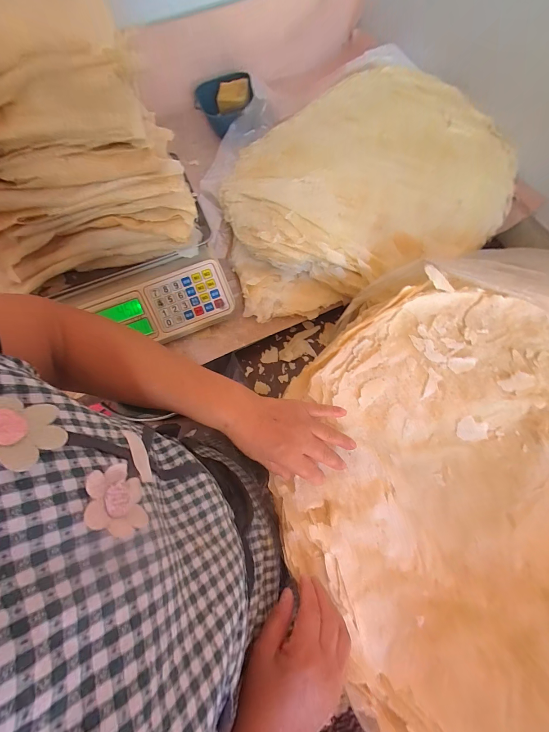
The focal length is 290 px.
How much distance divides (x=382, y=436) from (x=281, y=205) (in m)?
0.425

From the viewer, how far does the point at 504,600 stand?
335 millimetres

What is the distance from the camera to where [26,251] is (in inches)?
15.27

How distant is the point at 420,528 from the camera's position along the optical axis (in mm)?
367

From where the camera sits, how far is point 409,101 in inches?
21.55

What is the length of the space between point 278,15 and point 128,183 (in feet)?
1.866

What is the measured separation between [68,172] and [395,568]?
61.3cm

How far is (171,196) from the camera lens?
391 mm

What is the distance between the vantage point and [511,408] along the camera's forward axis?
0.406m

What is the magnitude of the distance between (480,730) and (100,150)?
0.706 meters

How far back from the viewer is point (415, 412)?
0.396 metres

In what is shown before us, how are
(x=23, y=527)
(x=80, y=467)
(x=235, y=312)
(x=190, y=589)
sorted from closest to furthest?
(x=23, y=527) < (x=80, y=467) < (x=190, y=589) < (x=235, y=312)

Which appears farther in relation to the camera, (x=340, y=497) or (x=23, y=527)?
(x=340, y=497)

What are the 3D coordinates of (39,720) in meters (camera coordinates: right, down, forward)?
(-0.087, 0.130, 0.107)

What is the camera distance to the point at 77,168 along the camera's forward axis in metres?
0.342

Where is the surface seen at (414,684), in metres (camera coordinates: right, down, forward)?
(0.147, 0.334, 0.305)

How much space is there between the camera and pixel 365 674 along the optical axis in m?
0.301

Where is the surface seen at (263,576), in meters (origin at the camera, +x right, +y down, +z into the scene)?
(-0.012, 0.227, 0.313)

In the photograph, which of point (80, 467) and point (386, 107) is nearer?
point (80, 467)

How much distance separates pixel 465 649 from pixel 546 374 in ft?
1.157

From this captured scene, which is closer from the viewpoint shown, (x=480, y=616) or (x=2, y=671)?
(x=2, y=671)

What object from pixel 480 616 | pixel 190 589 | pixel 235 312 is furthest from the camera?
pixel 235 312

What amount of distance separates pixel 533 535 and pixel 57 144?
2.397 feet
